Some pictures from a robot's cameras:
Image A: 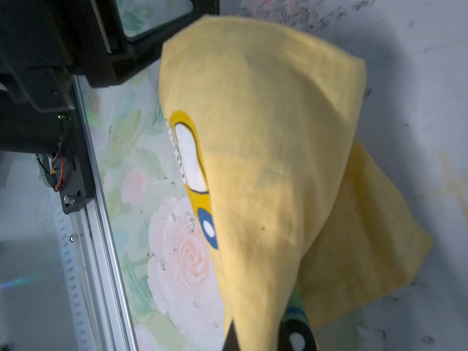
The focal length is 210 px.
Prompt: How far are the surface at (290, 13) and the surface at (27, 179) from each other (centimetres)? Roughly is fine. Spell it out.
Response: Forty-eight centimetres.

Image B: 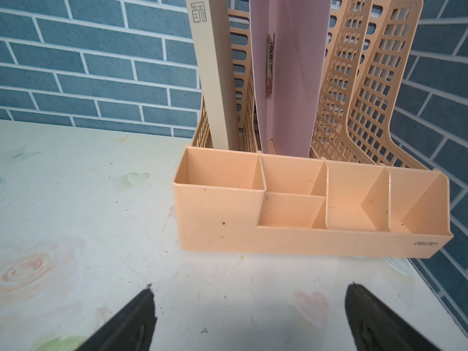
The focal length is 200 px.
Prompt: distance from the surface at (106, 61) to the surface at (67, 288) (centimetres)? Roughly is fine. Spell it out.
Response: Forty centimetres.

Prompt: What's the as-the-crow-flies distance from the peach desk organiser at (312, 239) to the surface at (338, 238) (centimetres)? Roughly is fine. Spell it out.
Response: Three centimetres.

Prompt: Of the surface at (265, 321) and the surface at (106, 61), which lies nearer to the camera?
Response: The surface at (265, 321).

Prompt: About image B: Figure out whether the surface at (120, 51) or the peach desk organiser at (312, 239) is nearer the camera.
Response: The peach desk organiser at (312, 239).

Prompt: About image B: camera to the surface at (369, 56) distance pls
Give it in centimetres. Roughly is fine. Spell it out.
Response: Forty-one centimetres.

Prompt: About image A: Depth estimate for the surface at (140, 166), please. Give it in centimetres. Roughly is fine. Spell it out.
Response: Twenty-two centimetres.

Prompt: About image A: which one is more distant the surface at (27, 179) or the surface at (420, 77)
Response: The surface at (27, 179).

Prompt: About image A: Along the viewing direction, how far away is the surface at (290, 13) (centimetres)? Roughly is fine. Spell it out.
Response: Fourteen centimetres.

